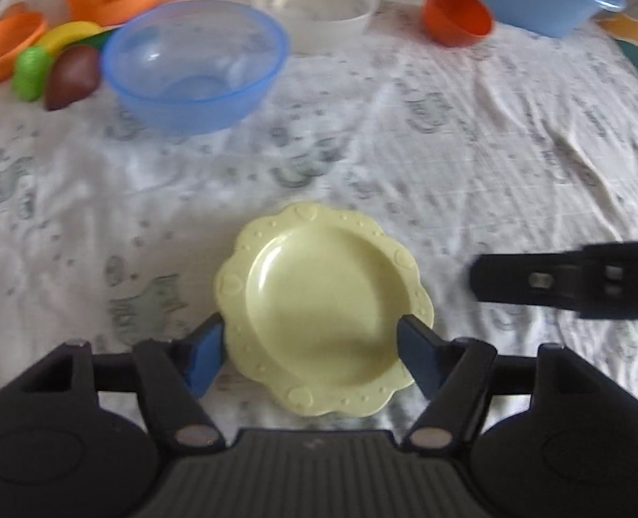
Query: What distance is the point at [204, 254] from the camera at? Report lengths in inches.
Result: It's about 7.2 in away.
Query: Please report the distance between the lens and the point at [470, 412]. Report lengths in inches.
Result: Depth: 2.8 in.
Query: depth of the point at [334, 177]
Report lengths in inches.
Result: Its depth is about 8.4 in.
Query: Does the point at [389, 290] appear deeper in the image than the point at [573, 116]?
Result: No.
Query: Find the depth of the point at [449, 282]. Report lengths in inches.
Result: Estimated at 7.7 in.
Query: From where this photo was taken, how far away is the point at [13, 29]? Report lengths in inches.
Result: Looks like 9.1 in.
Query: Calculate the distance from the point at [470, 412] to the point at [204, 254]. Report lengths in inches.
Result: 5.7 in
